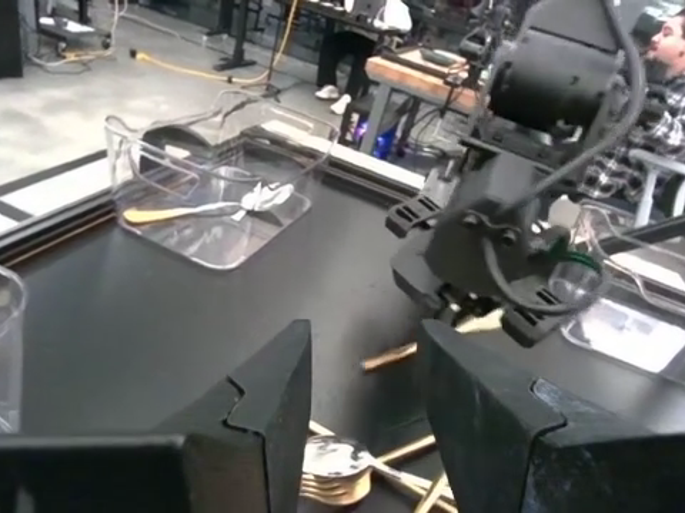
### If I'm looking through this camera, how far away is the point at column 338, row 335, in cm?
around 42.4cm

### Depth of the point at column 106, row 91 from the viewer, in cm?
around 313.4cm

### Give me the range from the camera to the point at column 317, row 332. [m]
around 0.418m

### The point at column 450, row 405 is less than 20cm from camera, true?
yes

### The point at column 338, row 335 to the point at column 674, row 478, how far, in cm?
around 38.9cm

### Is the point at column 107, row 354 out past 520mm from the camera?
no

